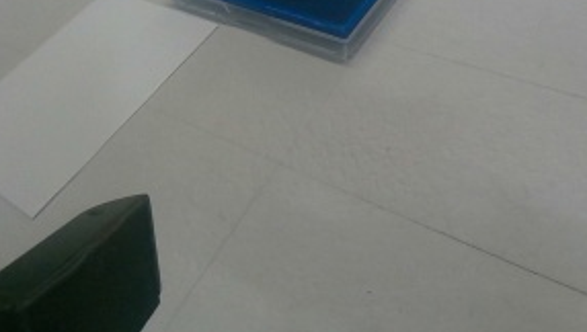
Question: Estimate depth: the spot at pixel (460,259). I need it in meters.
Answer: ~0.173 meters

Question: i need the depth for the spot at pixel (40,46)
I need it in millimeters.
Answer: ~313 millimeters

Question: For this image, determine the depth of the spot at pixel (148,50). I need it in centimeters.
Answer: ~28.5 centimeters

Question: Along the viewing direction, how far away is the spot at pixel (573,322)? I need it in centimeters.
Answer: ~15.1 centimeters

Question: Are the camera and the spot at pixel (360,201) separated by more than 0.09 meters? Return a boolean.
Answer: True

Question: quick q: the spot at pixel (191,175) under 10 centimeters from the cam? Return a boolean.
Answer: False

